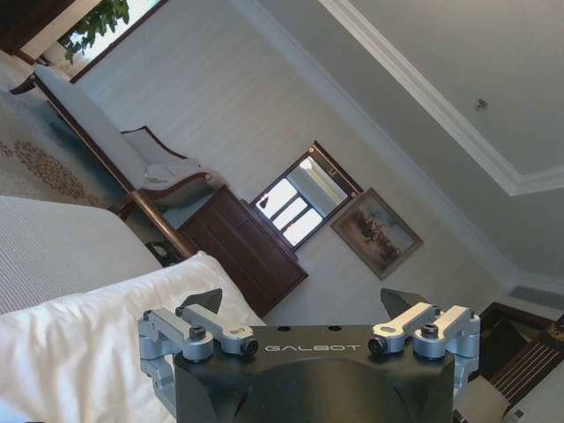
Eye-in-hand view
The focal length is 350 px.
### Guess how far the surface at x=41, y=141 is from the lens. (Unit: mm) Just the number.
2801

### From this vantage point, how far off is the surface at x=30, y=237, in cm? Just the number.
100.4

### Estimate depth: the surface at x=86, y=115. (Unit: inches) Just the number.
122.4

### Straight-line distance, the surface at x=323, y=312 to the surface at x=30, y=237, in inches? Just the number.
119.8

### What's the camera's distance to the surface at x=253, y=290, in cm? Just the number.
321.7

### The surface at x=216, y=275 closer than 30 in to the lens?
No

